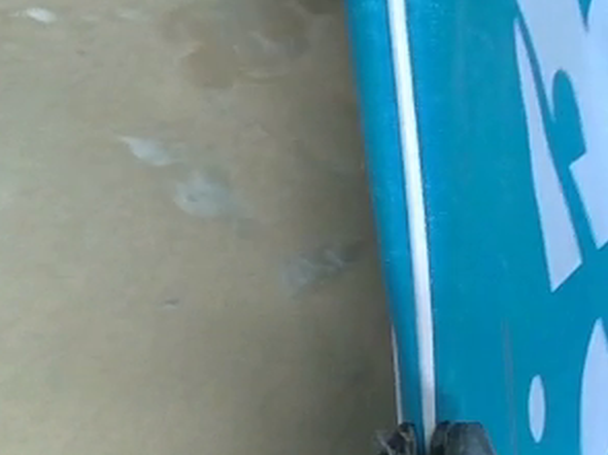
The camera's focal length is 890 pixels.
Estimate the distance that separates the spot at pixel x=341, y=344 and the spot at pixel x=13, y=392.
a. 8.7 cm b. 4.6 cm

a

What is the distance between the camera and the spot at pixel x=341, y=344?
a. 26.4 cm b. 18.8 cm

a

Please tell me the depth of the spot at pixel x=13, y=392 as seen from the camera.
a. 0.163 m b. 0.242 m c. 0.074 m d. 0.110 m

b

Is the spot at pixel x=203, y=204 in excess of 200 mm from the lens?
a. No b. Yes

b

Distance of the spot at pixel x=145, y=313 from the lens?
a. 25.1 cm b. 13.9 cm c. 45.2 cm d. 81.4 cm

a

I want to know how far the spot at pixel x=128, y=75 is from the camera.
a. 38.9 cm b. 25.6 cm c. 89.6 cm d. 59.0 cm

b

